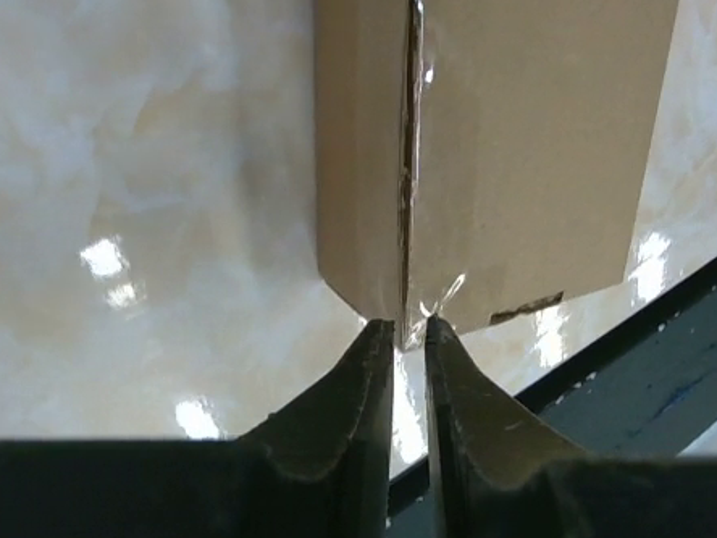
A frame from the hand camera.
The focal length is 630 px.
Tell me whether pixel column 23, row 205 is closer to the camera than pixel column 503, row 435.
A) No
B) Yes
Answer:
A) No
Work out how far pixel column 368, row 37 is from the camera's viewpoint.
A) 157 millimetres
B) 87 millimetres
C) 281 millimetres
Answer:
A) 157 millimetres
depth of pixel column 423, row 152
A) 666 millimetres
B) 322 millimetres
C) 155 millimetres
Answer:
C) 155 millimetres
